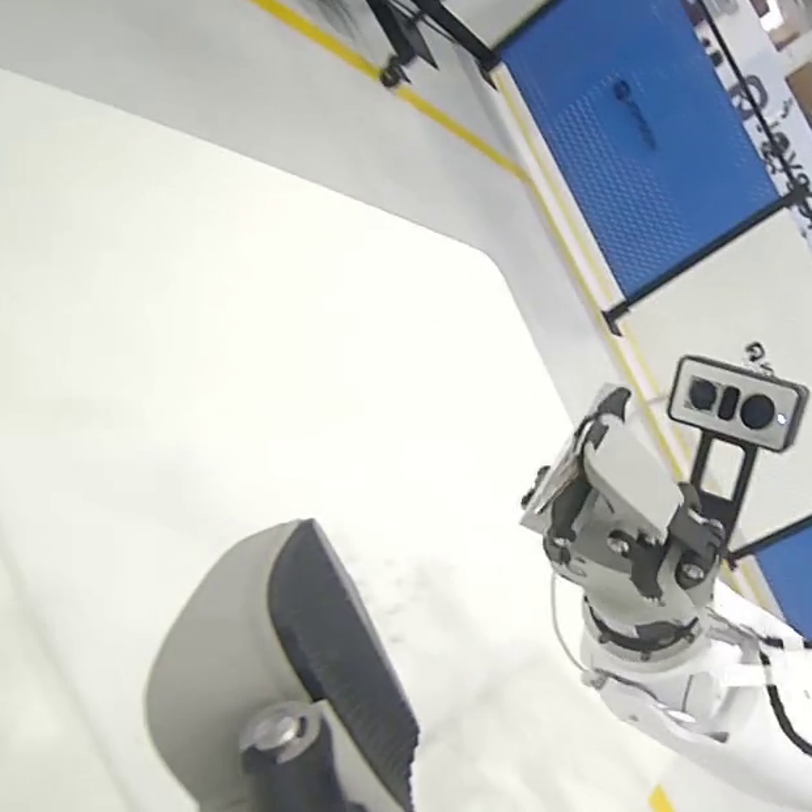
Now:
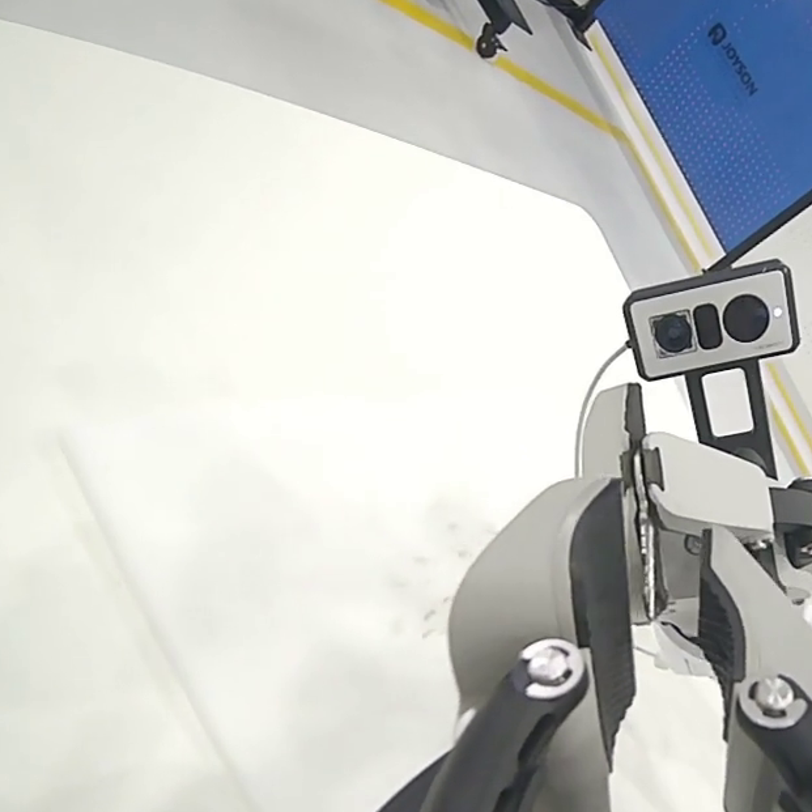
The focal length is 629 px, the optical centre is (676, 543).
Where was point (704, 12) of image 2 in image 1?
[609, 68]
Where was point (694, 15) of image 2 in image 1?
[601, 69]
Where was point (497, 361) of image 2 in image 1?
[397, 397]
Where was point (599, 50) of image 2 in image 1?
[505, 91]
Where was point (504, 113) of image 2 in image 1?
[406, 143]
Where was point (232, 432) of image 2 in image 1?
[130, 458]
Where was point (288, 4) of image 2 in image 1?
[185, 16]
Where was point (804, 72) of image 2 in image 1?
[703, 135]
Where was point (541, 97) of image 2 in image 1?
[446, 131]
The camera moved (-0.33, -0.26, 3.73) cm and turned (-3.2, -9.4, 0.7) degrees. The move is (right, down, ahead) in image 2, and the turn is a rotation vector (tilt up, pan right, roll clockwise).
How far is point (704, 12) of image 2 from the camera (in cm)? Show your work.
Match in image 1: (609, 68)
Lens distortion: too large to triangulate
Depth by eye ≈ 282.6 cm
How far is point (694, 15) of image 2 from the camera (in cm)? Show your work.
Match in image 1: (601, 69)
Lens distortion: too large to triangulate
Depth by eye ≈ 284.8 cm
